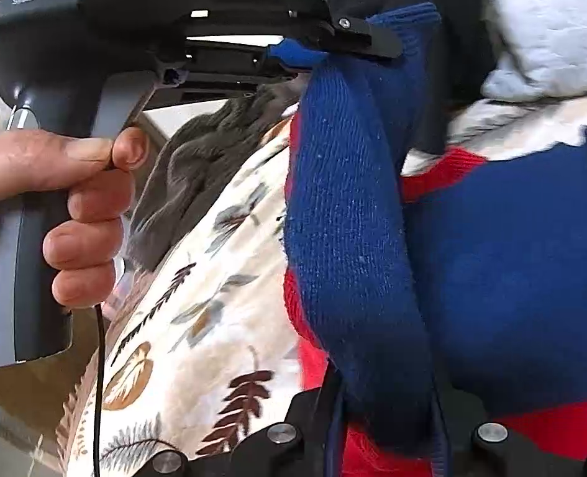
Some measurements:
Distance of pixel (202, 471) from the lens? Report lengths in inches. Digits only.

2.9

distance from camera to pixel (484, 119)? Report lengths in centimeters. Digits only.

37.3

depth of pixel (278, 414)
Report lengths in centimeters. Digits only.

27.3

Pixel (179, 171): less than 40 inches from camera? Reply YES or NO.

YES

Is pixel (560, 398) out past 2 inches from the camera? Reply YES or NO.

YES

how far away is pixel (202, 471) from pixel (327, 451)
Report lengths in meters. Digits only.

0.029

